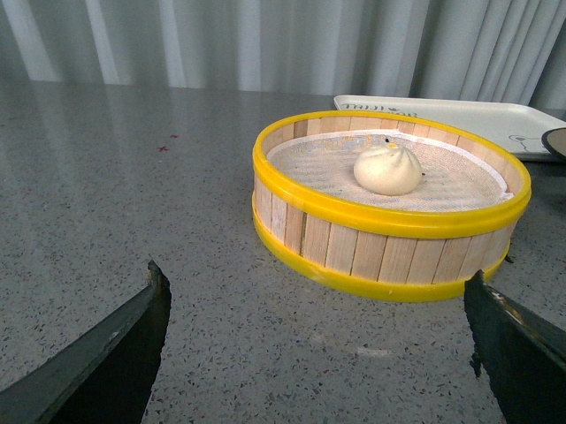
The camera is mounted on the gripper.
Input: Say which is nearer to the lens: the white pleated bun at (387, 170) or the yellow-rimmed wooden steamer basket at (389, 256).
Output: the yellow-rimmed wooden steamer basket
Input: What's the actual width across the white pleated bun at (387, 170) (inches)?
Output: approximately 2.1 inches
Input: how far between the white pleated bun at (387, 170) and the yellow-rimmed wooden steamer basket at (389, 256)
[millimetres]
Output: approximately 99 millimetres
